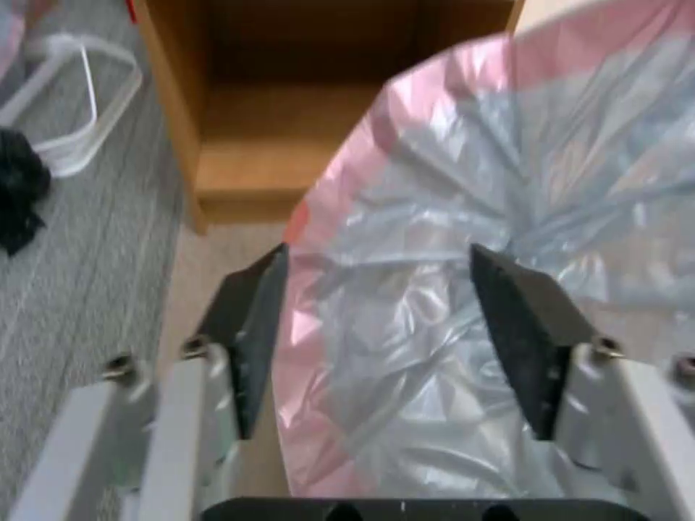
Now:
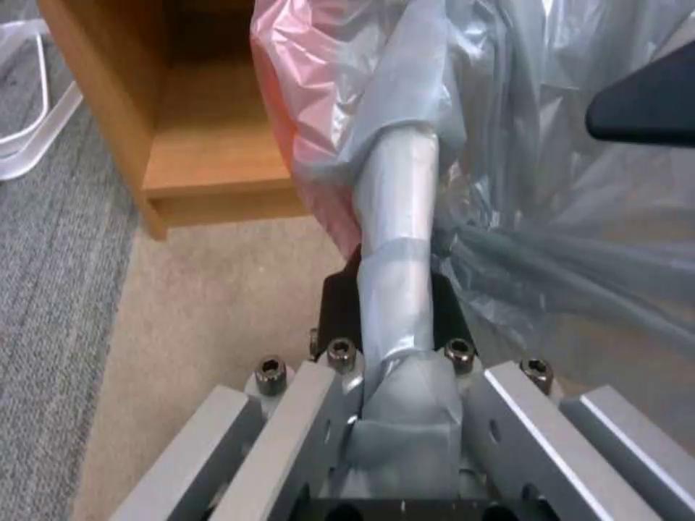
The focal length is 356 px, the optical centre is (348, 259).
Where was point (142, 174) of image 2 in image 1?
[194, 176]
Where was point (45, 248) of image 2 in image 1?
[100, 238]
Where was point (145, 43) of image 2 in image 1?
[197, 66]
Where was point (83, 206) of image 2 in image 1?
[131, 203]
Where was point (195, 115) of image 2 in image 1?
[235, 130]
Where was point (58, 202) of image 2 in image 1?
[108, 199]
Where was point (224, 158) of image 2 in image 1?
[262, 167]
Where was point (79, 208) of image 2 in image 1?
[128, 204]
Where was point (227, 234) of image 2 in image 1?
[261, 233]
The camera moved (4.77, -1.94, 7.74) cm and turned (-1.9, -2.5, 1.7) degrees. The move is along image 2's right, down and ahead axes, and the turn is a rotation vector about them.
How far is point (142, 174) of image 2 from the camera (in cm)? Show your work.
Match in image 1: (194, 176)
Lens distortion: small, but non-square pixels can throw off triangulation
Depth by eye ≈ 40.4 cm
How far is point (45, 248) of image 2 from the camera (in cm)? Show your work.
Match in image 1: (100, 238)
Lens distortion: small
With the camera's turn undone = (100, 238) rotated by (1.9, 2.5, -1.7) degrees = (121, 234)
Parallax in x = 121 − 45 = 76 px
Pixels from centre = 121 − 348 = -227 px
Depth = (focal length × move right − pixels from centre × move ahead) ÷ parallax = (356 × 4.77 − (-227) × 7.74) ÷ 76 = (1698.12 − (-1756.98)) ÷ 76 = 3455.1 ÷ 76 = 45.5 cm
